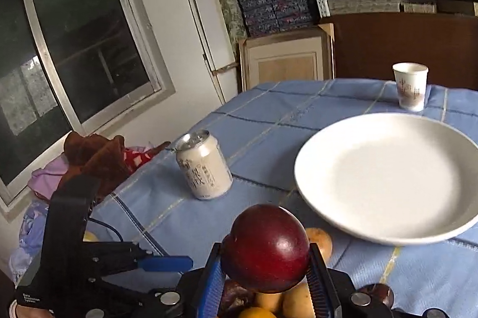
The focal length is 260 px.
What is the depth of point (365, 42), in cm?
110.6
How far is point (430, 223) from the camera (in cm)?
23.3
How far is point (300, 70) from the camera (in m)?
1.351
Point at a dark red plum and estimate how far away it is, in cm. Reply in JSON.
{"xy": [265, 254], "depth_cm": 9.9}
